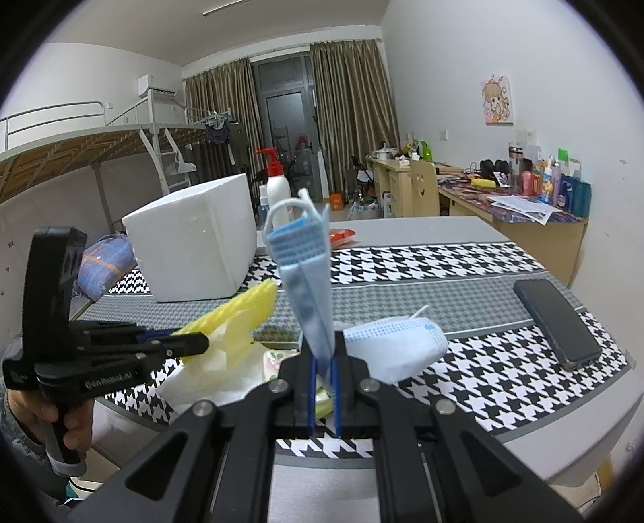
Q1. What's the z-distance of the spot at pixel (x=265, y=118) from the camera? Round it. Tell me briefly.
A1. I'd estimate 132 inches.

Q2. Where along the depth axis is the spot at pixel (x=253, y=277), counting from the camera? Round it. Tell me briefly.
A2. The camera is 16 inches from the spot at pixel (x=253, y=277).

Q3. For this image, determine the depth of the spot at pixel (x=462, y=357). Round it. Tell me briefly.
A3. I'd say 8 inches.

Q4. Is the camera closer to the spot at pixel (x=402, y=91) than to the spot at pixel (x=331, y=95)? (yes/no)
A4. yes

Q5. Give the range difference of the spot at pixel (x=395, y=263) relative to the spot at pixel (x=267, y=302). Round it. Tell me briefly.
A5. 6 inches farther.

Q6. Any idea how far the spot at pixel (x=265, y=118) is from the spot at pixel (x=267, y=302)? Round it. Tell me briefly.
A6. Looks like 162 inches.

